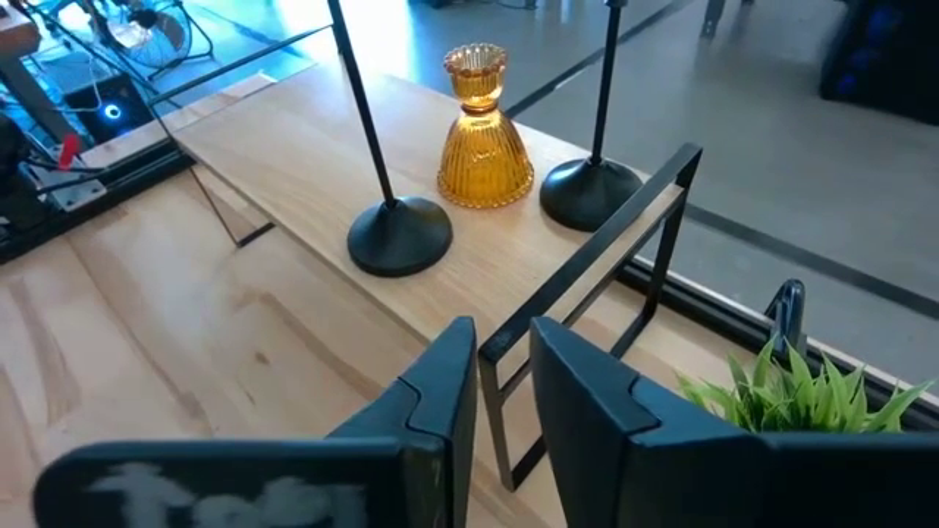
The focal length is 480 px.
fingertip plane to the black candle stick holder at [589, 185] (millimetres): 206
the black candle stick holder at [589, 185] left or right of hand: right
